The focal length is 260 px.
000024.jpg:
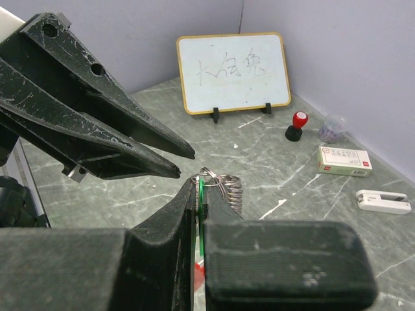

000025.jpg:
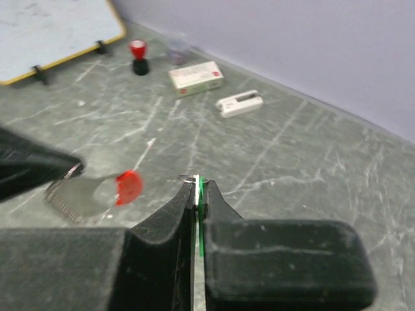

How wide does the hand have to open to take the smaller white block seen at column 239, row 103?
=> 4.3 cm.
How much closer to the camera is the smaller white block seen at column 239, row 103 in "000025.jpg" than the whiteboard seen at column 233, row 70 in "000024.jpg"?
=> 12.6 cm.
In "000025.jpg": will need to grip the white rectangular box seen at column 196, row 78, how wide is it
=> 6.4 cm.
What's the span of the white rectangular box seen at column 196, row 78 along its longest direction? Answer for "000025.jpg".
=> 11.5 cm.
